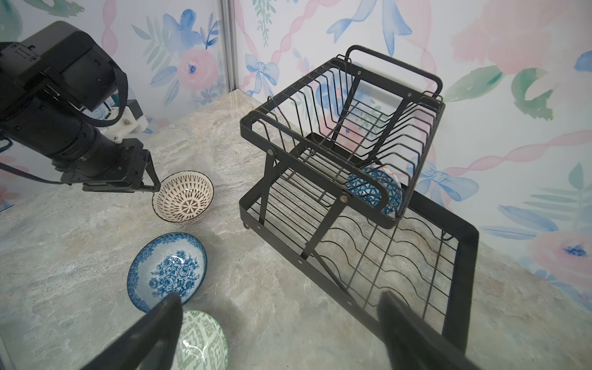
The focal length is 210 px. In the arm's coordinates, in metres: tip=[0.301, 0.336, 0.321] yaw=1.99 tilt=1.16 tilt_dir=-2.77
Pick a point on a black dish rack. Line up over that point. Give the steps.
Black dish rack: at (375, 253)
Spot straight below the gripper: (257, 348)
Error right in the image ≈ 0.227 m
Error up in the image ≈ 0.142 m
Image right, in the arm's axes = (cos(yaw), sin(yaw)) = (cos(1.99), sin(1.99)) = (-0.407, 0.913)
Image up, in the arm's axes = (-sin(yaw), cos(yaw)) = (-0.913, -0.407)
Move = error right · image right + error up · image up = 0.227 · (-0.407, 0.913) + 0.142 · (-0.913, -0.407) = (-0.222, 0.149) m
Goal = tip + move = (0.301, 0.336) + (-0.222, 0.149) = (0.079, 0.485) m
Length of the move = √((-0.222)² + 0.149²) = 0.267 m
Lined up before moving (within 0.02 m)? 0.267 ≥ 0.02, so no
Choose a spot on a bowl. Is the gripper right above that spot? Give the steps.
Bowl: at (182, 201)
Spot straight below the gripper: (257, 348)
Error right in the image ≈ -0.178 m
Error up in the image ≈ 0.244 m
Image right, in the arm's axes = (cos(yaw), sin(yaw)) = (cos(1.99), sin(1.99)) = (-0.407, 0.913)
Image up, in the arm's axes = (-sin(yaw), cos(yaw)) = (-0.913, -0.407)
Move = error right · image right + error up · image up = -0.178 · (-0.407, 0.913) + 0.244 · (-0.913, -0.407) = (-0.150, -0.262) m
Goal = tip + move = (0.301, 0.336) + (-0.150, -0.262) = (0.151, 0.074) m
Length of the move = √((-0.150)² + (-0.262)²) = 0.302 m
Lined up (within 0.02 m)? 0.302 ≥ 0.02, so no
